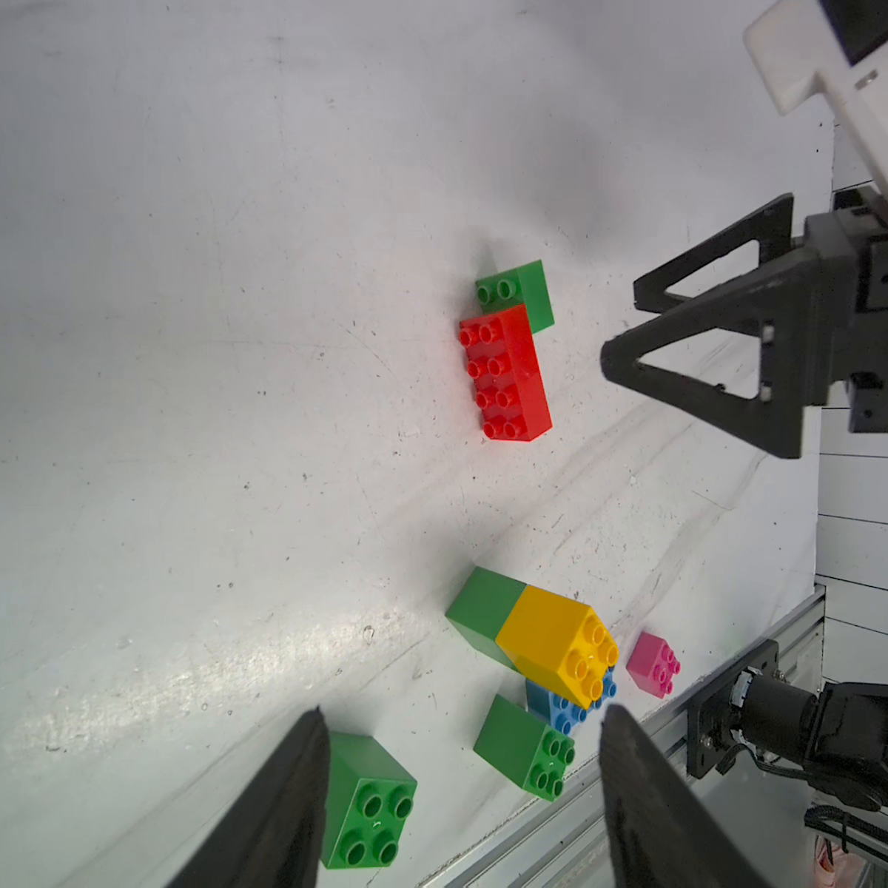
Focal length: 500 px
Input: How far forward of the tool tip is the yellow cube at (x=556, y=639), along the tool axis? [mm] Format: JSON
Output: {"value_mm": 97}
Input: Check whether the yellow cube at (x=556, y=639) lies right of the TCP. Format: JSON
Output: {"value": true}
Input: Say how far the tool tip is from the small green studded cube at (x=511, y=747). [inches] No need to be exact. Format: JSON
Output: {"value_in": 8}
